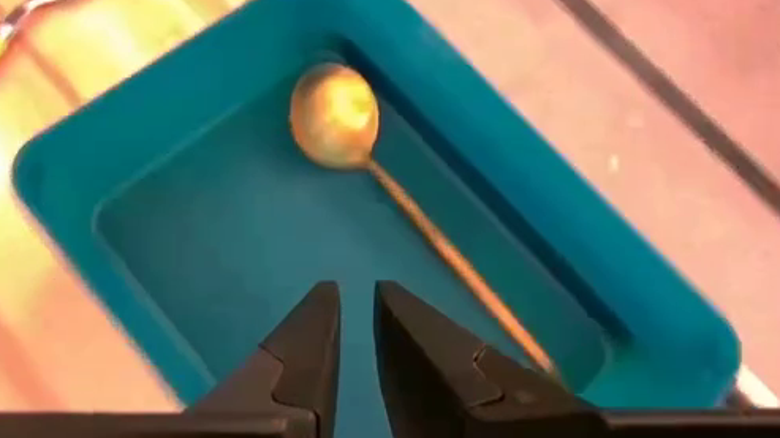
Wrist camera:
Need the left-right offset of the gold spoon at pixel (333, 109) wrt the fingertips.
Around 0.003 meters left.
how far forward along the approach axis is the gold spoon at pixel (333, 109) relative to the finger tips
I'd say 0.170 meters.
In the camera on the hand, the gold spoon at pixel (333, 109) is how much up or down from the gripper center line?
Nudge it 0.015 meters up.
